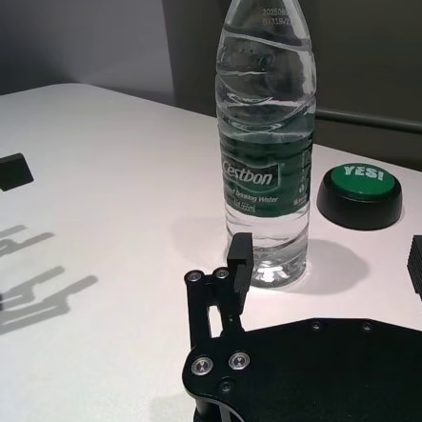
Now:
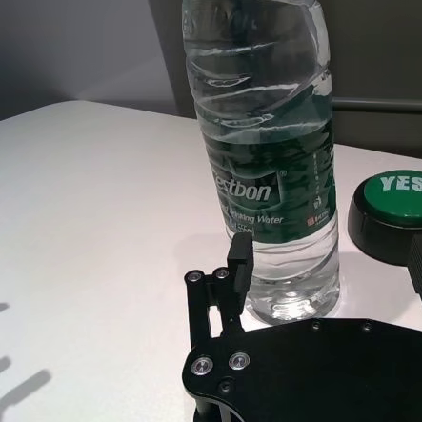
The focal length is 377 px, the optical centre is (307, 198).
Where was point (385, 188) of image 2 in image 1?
[347, 173]
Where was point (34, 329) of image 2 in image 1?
[82, 255]
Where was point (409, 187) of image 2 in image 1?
[364, 174]
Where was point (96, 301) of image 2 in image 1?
[127, 240]
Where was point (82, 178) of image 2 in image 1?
[98, 151]
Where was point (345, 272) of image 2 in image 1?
[313, 231]
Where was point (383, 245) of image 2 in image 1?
[342, 213]
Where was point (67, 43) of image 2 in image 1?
[77, 30]
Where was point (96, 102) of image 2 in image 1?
[98, 86]
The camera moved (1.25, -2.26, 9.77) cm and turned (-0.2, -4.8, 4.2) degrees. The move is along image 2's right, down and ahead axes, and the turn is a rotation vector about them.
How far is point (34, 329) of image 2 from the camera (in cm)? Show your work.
In image 1: (82, 255)
Lens distortion: small
Corrected for the turn = (82, 255) rotated by (0.2, 4.8, -4.2) degrees = (127, 266)
Disparity in x = 127 − 34 = 93 px
Pixels from centre = 127 − 307 = -180 px
Depth = (focal length × move right − pixels from centre × move ahead) / disparity = (377 × 1.25 − (-180) × 9.77) / 93 = (471.25 − (-1758.6)) / 93 = 2229.85 / 93 = 24.0 cm
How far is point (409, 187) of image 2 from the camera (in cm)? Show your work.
In image 1: (364, 174)
Lens distortion: small
Corrected for the turn = (364, 174) rotated by (0.2, 4.8, -4.2) degrees = (395, 167)
Disparity in y = 167 − 187 = -20 px
Pixels from centre = 167 − 198 = -31 px
Depth = (focal length × move down − pixels from centre × move ahead) / disparity = (377 × (-2.26) − (-31) × 9.77) / (-20) = (-852.02 − (-302.87)) / (-20) = -549.15 / (-20) = 27.5 cm
